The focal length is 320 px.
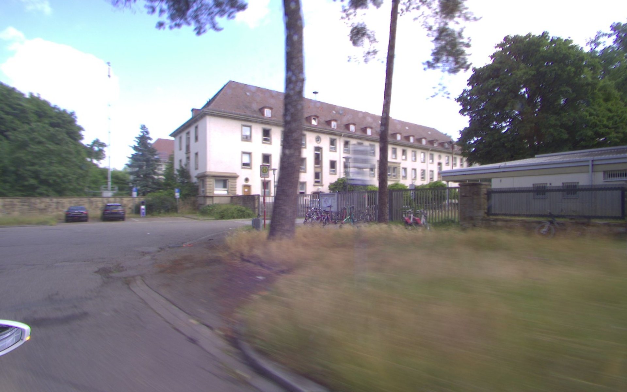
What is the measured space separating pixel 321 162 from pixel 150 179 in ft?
78.5

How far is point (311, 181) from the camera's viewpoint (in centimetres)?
4863

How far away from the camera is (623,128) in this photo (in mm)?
26579

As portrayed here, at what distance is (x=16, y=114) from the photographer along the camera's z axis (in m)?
49.3

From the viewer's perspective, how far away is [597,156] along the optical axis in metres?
18.4

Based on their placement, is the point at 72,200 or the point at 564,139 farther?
the point at 72,200

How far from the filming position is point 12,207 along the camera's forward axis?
31.4 metres

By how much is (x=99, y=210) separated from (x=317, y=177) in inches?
1178

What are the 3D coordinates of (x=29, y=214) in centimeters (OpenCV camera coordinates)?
(-2439, 105, 2751)

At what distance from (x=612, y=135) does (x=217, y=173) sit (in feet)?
127

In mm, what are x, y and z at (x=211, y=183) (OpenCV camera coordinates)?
(-12723, -2197, 39627)

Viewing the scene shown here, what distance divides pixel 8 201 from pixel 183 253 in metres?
32.8

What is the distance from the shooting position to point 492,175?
2331 centimetres

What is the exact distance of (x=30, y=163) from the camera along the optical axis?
131 ft

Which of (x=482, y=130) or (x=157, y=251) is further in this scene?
(x=482, y=130)

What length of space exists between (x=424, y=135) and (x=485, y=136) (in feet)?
138

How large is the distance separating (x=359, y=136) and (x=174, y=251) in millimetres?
46180

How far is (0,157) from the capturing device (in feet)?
123

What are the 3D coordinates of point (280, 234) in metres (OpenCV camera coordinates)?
(-0.92, 0.85, 8.81)

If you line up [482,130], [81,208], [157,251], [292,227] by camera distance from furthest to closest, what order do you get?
1. [482,130]
2. [81,208]
3. [157,251]
4. [292,227]

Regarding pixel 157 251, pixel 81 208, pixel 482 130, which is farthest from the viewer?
pixel 482 130

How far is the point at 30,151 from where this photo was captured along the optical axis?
134 ft

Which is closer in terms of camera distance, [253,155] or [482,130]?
[482,130]
